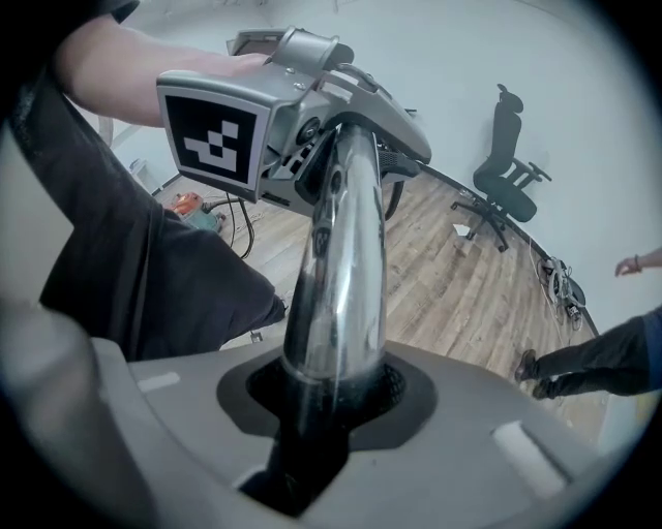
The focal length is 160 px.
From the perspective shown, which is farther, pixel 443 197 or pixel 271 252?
pixel 443 197

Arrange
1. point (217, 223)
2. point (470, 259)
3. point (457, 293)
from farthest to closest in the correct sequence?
point (217, 223) > point (470, 259) > point (457, 293)

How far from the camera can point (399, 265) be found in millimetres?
975

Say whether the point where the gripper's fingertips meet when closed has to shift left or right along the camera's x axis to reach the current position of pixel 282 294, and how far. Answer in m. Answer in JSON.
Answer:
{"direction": "left", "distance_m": 0.267}

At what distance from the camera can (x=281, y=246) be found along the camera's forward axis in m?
1.095

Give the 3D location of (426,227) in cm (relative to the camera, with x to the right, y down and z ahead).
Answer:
(79.7, -25.4, 114.3)

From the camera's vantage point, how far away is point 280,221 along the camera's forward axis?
4.053 feet

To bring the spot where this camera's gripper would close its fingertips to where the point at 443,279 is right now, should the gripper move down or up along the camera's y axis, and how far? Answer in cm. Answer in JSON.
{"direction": "down", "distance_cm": 8.3}

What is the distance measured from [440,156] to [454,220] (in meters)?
0.866

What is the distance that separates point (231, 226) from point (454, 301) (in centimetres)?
178.0

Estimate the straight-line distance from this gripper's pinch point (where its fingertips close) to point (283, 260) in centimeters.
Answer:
96.9

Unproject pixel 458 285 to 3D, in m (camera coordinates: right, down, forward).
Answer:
(0.868, 0.179, 0.864)

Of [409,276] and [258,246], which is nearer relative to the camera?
[409,276]

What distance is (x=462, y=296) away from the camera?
0.823 meters

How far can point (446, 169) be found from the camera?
4.681 ft

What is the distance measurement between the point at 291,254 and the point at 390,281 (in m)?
0.671

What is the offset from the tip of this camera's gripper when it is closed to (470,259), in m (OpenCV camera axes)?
(1.089, -0.046, 0.854)

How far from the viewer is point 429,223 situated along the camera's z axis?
1165mm

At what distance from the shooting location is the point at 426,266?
3.145ft

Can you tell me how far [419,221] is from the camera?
118.3 cm

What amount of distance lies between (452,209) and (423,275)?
0.914 metres

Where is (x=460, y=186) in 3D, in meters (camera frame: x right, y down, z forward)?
(1.527, -0.841, 1.398)

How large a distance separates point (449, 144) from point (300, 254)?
194.2cm

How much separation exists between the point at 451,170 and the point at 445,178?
0.393ft

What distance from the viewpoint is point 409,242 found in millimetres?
1069

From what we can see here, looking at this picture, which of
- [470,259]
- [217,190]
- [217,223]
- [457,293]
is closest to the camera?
[457,293]

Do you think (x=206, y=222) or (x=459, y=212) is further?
(x=459, y=212)
